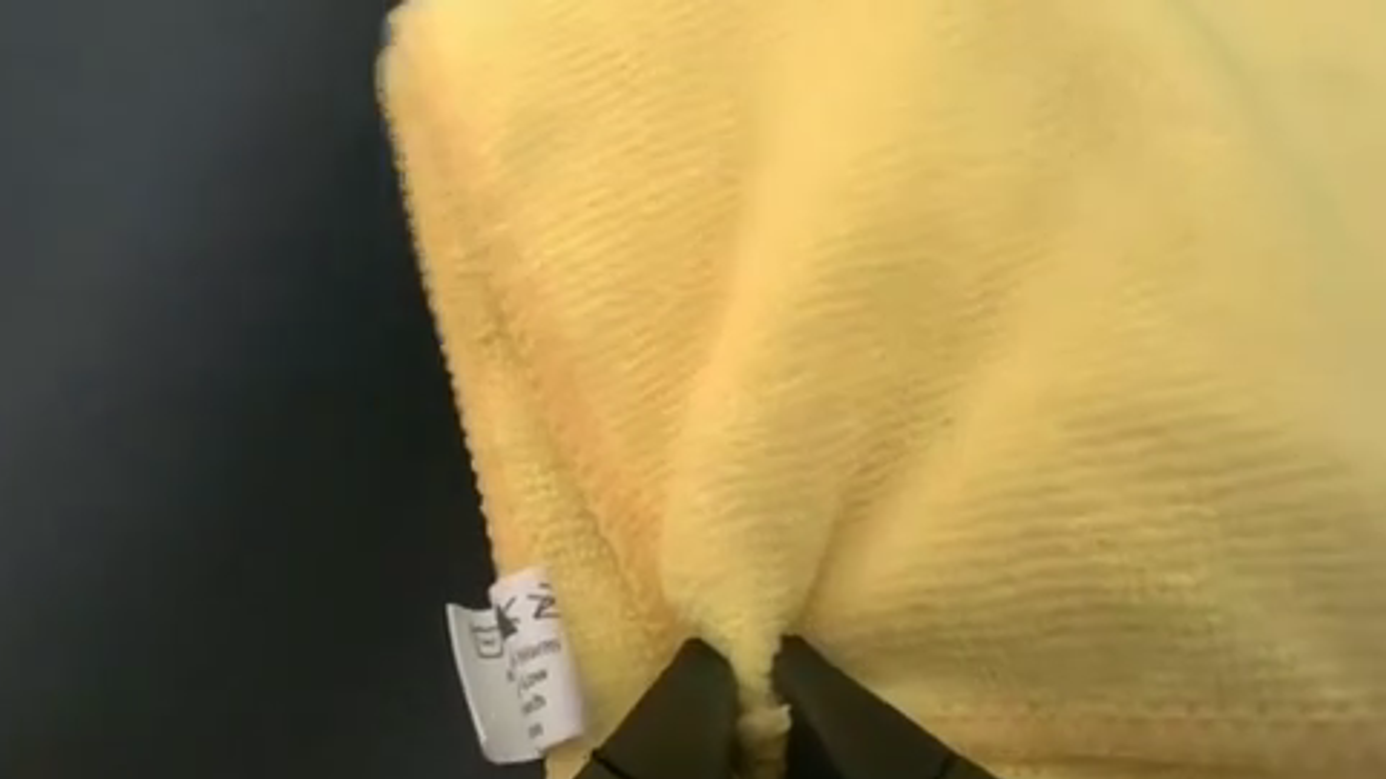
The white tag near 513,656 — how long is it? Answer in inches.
~0.8 inches

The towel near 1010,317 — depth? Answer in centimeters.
~10.7 centimeters

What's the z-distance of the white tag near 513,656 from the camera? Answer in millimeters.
~106 millimeters

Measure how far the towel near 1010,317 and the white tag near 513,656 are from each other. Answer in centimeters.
~6.9 centimeters

